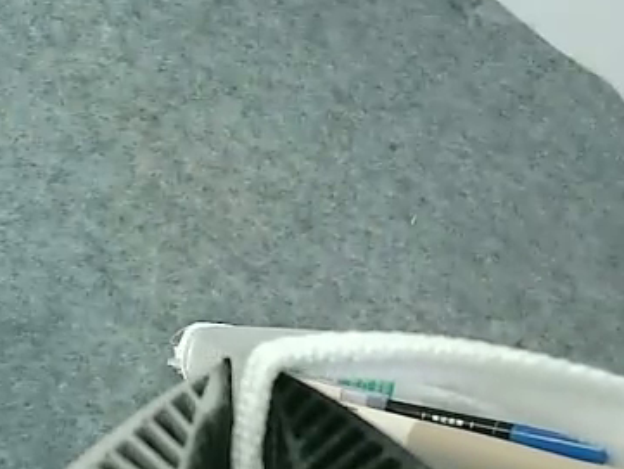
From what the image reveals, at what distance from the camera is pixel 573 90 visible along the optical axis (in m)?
0.465

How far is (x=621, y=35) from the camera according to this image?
456 millimetres

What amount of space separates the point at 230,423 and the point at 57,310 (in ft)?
0.684

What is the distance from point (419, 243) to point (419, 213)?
1.7 cm

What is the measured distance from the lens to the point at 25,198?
0.335m

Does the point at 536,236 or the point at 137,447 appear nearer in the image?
the point at 137,447

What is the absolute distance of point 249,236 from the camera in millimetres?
357

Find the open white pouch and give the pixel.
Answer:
(510, 371)

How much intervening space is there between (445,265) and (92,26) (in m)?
0.206

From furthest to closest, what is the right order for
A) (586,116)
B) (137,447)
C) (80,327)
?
1. (586,116)
2. (80,327)
3. (137,447)

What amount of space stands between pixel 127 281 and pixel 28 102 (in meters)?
0.093

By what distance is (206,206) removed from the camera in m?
0.359

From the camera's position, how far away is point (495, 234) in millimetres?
398

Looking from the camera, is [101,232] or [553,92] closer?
[101,232]

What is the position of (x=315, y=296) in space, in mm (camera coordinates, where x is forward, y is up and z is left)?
(350, -28, -2)

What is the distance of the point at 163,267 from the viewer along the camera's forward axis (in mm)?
338

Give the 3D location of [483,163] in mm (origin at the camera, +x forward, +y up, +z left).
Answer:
(420, 37, -91)

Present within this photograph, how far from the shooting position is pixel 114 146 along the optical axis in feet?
1.189
